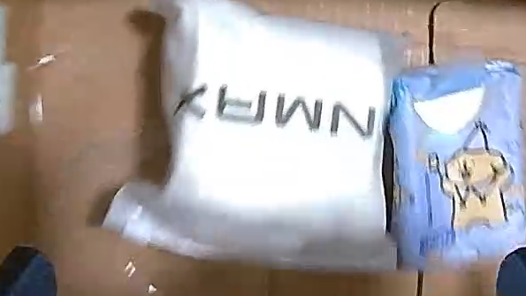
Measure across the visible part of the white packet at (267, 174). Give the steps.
Real span ≈ 10.7 cm
Opposite edges: (250, 261), (300, 19)
Span in pixels = √((300 - 250)² + (261 - 19)²) = 247 px
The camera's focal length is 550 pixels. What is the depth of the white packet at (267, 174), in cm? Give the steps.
Distance from the camera = focal length · real span / span in pixels = 550 · 10.7 / 247 = 23.8 cm
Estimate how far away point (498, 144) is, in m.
0.247
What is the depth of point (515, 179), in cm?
24.5
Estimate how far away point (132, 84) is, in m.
0.266
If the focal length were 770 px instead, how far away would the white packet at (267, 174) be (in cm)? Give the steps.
Distance from the camera = focal length · real span / span in pixels = 770 · 10.7 / 247 = 33.4 cm
